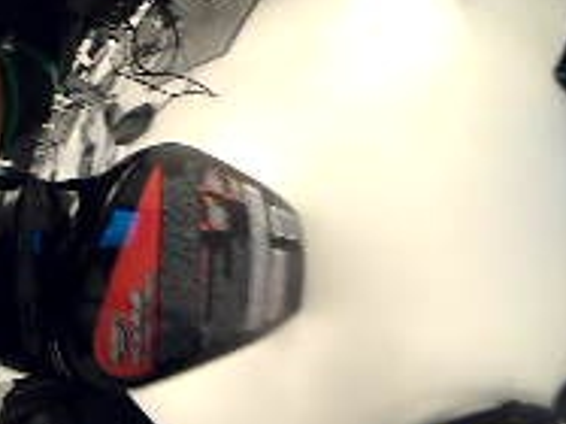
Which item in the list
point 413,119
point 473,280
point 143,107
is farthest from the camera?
point 143,107

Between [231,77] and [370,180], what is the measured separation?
215 millimetres

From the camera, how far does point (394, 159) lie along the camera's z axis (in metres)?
0.145

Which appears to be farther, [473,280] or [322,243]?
[322,243]

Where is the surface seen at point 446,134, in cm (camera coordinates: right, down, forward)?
(10.9, -5.5, 13.0)

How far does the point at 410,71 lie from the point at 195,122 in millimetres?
240

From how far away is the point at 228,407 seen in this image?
0.168 m

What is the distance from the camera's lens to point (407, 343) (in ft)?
0.382

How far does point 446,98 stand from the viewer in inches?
5.23

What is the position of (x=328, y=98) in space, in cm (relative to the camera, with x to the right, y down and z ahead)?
(3.7, -9.6, 18.2)

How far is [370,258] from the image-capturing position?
5.56 inches

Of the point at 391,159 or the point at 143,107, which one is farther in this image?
the point at 143,107

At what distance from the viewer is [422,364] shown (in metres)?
0.107

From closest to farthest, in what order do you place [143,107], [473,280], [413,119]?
[473,280] < [413,119] < [143,107]

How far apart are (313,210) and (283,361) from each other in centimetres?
12.2

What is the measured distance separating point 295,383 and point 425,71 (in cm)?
26.5

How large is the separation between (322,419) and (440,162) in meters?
0.206

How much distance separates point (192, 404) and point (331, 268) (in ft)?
0.731

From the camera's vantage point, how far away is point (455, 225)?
0.387ft

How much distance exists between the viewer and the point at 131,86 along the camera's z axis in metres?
0.473

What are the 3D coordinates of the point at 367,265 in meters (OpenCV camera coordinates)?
(0.056, 0.034, 0.141)

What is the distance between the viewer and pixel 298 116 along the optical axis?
7.59 inches
